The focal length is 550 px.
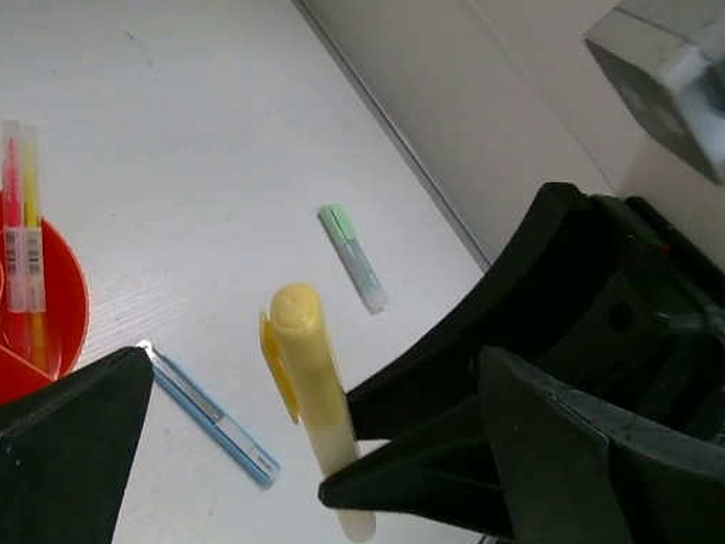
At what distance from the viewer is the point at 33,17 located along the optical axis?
0.472 metres

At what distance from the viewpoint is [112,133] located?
1.528 feet

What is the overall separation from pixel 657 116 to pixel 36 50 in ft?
1.615

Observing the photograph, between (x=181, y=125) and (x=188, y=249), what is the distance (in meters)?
0.135

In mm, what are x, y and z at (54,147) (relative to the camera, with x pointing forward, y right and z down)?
(426, -243, -98)

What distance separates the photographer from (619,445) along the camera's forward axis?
0.081m

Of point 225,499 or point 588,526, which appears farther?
point 225,499

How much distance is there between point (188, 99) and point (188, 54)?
63mm

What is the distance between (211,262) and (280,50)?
324mm

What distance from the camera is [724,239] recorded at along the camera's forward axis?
0.475 feet

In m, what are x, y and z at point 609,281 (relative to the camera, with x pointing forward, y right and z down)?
(0.146, 0.064, 0.003)

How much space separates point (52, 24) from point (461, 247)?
48.7 cm

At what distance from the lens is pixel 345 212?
0.595 meters

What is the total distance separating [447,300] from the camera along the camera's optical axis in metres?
0.631

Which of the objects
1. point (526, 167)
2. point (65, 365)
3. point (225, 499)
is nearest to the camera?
point (65, 365)

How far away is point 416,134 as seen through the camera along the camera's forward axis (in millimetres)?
791

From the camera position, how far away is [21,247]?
285 millimetres

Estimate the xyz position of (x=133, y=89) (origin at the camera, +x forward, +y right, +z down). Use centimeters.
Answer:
(50.1, -21.0, -16.7)

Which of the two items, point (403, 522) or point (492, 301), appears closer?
point (492, 301)

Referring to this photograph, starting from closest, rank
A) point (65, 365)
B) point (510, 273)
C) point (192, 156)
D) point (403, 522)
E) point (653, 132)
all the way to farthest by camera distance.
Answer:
1. point (653, 132)
2. point (510, 273)
3. point (65, 365)
4. point (403, 522)
5. point (192, 156)

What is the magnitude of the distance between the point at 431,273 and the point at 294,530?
32.9 centimetres

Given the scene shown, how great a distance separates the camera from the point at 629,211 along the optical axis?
168 mm

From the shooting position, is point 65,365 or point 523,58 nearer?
point 65,365
